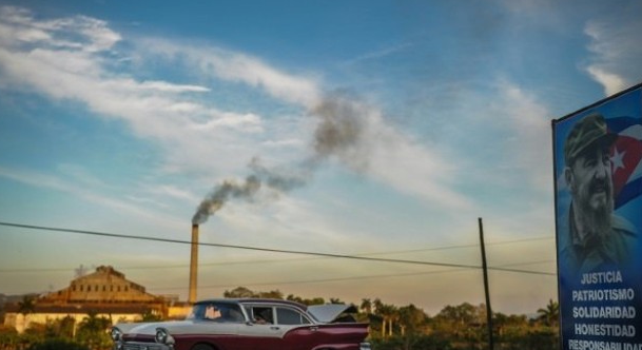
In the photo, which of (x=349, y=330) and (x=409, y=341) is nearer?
(x=349, y=330)

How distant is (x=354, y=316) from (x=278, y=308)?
2.67 m

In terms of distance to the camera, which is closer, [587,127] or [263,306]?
[587,127]

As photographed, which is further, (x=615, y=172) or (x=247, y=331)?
(x=247, y=331)

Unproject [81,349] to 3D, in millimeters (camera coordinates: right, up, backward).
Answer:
(-10727, -7817, -33782)

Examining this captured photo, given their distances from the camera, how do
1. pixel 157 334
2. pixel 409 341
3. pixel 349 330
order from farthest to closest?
pixel 409 341
pixel 349 330
pixel 157 334

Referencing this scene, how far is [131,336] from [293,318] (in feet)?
14.0

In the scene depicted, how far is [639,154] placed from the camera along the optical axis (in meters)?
8.67

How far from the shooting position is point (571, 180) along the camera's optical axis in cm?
974

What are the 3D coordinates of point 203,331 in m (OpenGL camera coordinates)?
(-2.67, -3.57, -17.21)

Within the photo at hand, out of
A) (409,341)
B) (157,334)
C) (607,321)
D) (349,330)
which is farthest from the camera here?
(409,341)

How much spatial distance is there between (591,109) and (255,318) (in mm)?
11080

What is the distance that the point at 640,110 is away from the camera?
8716 millimetres

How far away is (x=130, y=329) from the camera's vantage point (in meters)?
17.2

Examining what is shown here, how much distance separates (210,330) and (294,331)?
2.55 metres

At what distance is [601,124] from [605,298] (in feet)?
6.99

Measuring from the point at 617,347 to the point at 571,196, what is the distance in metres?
1.96

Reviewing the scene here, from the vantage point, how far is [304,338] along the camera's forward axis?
19115mm

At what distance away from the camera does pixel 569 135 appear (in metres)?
9.95

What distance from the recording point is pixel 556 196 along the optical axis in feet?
32.9

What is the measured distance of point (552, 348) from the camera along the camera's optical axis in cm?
4920

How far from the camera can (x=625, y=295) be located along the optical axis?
8.65 metres

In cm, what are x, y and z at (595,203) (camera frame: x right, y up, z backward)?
(336, -35, -924)
